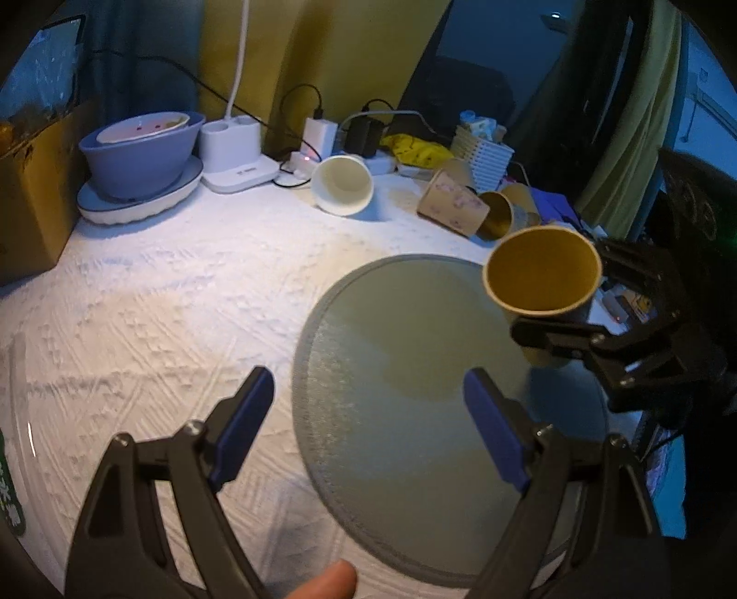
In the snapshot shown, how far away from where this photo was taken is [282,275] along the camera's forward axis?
0.229m

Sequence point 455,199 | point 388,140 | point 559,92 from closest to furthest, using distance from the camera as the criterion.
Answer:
point 455,199 → point 388,140 → point 559,92

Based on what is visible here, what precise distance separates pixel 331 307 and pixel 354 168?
0.167 metres

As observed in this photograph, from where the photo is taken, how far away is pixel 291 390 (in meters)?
0.162

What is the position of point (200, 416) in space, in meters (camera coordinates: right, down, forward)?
(-0.095, 0.069, 0.131)

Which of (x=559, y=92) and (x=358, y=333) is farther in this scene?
(x=559, y=92)

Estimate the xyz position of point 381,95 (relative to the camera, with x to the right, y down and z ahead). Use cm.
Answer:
(2.6, -33.9, 38.5)

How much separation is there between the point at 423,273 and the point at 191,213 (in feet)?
0.841

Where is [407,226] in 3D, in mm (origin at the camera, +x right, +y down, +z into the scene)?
(52, -90, 345)

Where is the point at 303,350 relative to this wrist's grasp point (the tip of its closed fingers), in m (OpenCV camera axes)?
(-0.041, 0.001, 0.052)

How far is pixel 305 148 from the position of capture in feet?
1.195

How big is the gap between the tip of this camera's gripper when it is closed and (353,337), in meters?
0.071

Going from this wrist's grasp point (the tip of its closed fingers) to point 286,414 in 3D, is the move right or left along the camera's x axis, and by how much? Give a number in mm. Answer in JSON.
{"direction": "left", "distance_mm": 46}

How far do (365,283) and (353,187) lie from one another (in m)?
0.127

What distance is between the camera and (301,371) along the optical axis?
0.562 feet

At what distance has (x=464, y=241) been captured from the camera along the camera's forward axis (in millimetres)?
357

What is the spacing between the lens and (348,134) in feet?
1.307

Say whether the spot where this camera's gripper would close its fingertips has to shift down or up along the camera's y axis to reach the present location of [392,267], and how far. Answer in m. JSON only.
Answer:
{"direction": "up", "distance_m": 0.063}

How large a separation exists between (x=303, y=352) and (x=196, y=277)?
0.110m

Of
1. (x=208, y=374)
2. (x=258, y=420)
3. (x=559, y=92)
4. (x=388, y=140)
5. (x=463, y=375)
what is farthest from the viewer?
(x=559, y=92)

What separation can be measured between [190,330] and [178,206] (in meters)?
0.179

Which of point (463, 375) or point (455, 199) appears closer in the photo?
point (463, 375)

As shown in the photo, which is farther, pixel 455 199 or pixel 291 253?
pixel 455 199

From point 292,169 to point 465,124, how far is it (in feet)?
1.116

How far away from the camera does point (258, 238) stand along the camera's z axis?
0.254 meters

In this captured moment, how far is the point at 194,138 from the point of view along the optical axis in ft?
0.776

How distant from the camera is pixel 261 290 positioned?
21.1 centimetres
